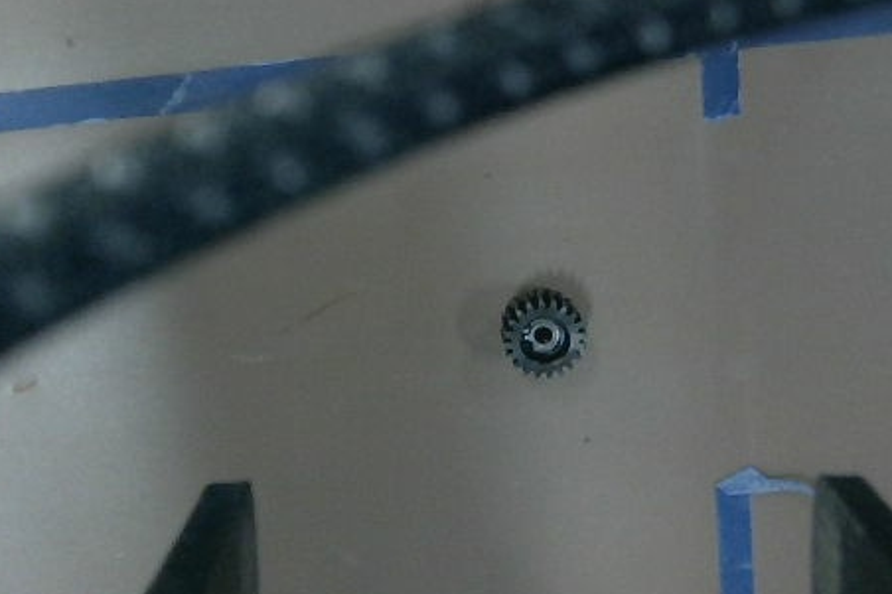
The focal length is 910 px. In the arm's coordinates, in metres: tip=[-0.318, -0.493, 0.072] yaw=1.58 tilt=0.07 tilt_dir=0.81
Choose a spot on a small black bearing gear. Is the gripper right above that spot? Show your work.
Small black bearing gear: at (541, 324)
Spot straight below the gripper: (489, 328)
Offset right in the image ≈ 0.013 m
Offset up in the image ≈ 0.004 m
Image right, in the arm's axes = (cos(yaw), sin(yaw)) = (cos(1.58), sin(1.58)) = (-0.009, 1.000)
Image up, in the arm's axes = (-sin(yaw), cos(yaw)) = (-1.000, -0.009)
Move = offset right × image right + offset up × image up = 0.013 × (-0.009, 1.000) + 0.004 × (-1.000, -0.009) = (-0.004, 0.013) m
Target = tip + move = (-0.318, -0.493) + (-0.004, 0.013) = (-0.322, -0.480) m
Length of the move = √((-0.004)² + 0.013²) = 0.014 m
Lined up (within 0.02 m)? 0.014 < 0.02, so yes
